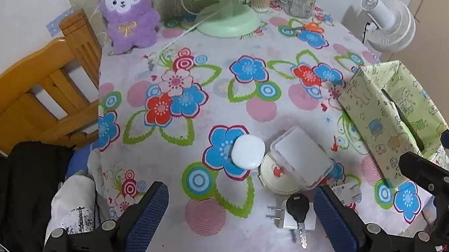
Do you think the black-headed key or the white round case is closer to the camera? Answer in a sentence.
The black-headed key is nearer the lens.
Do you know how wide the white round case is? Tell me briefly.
Best guess: 48 millimeters.
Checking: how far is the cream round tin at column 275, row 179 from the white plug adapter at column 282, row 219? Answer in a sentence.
It's about 59 millimeters.
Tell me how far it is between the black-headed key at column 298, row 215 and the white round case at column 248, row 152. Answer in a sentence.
My estimate is 114 millimeters.
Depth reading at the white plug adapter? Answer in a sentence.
The white plug adapter sits about 245 millimeters away.
